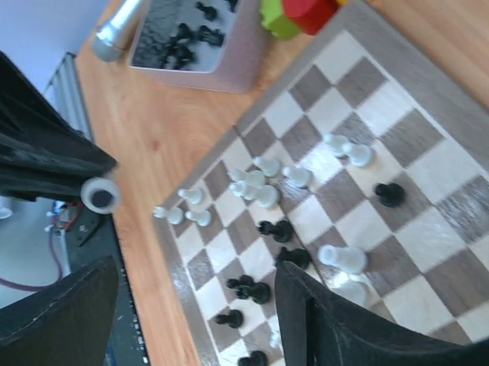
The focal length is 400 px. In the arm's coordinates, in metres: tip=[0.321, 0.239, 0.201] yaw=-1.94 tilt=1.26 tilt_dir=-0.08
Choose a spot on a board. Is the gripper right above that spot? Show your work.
Board: at (486, 262)
Going straight down, the gripper lands at: (364, 293)
Offset right in the image ≈ 0.071 m
Offset up in the image ≈ 0.013 m
Image right, in the arm's axes = (cos(yaw), sin(yaw)) = (cos(-1.94), sin(-1.94)) = (-0.361, -0.933)
Image up, in the arm's axes = (-sin(yaw), cos(yaw)) = (0.933, -0.361)
Move = offset right × image right + offset up × image up = 0.071 × (-0.361, -0.933) + 0.013 × (0.933, -0.361) = (-0.014, -0.071) m
New position = tip + move = (0.321, 0.239) + (-0.014, -0.071) = (0.307, 0.168) m
Length of the move = √((-0.014)² + (-0.071)²) = 0.072 m
Lined up (within 0.02 m)? 0.072 ≥ 0.02, so no
